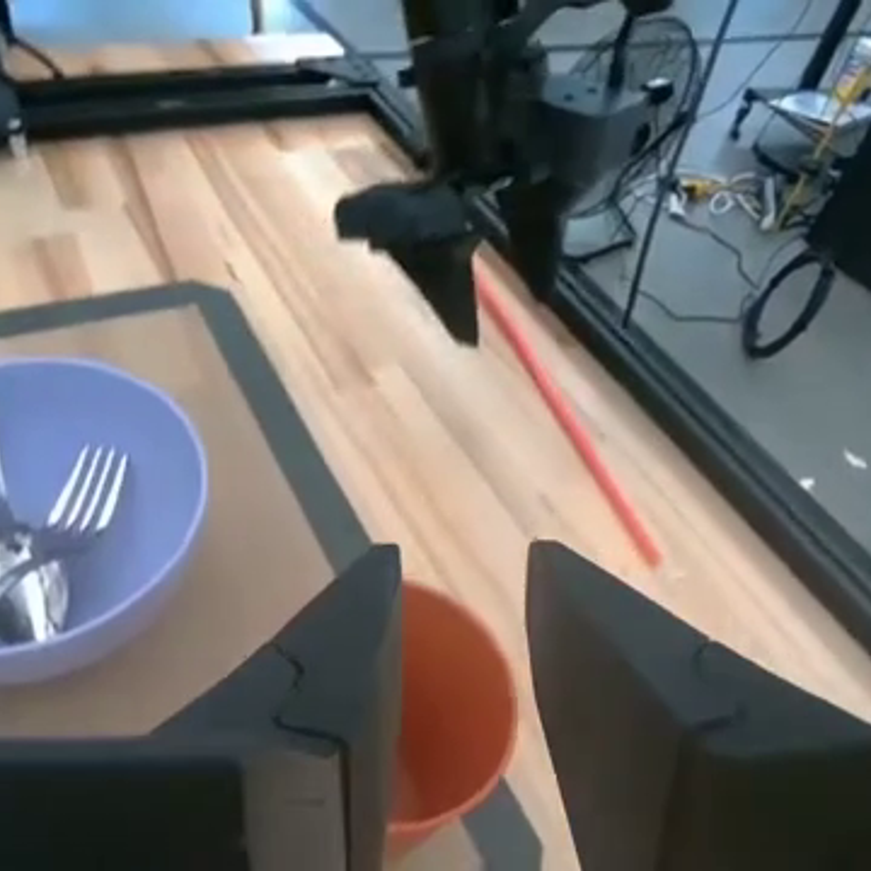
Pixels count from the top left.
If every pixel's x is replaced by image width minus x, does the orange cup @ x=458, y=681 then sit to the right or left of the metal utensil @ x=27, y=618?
Left.
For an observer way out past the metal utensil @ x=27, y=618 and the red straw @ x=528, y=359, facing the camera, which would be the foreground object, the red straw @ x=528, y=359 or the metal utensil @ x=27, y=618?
The red straw.
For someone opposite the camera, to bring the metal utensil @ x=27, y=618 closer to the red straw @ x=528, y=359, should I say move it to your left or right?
Left.
